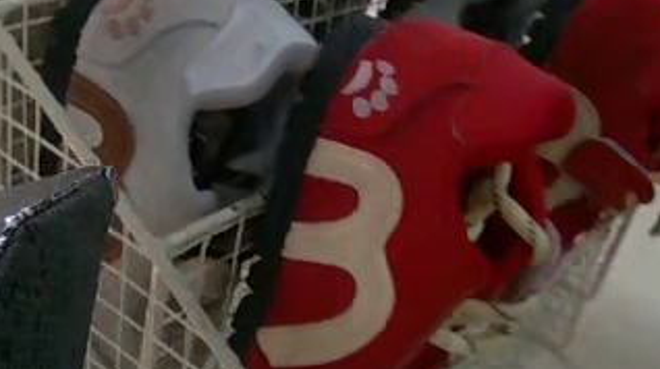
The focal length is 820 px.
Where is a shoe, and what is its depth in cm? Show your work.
Pixel: (414, 110)
Edge pixels: (264, 217), (508, 285)
Apparent size = √((508 − 264)² + (285 − 217)²) = 253 px
Real size ≈ 6.9 cm
Depth = focal length × real size / apparent size = 820 × 6.9 / 253 = 22.4 cm
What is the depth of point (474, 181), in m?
0.215
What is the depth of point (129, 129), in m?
0.222
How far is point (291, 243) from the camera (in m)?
0.221
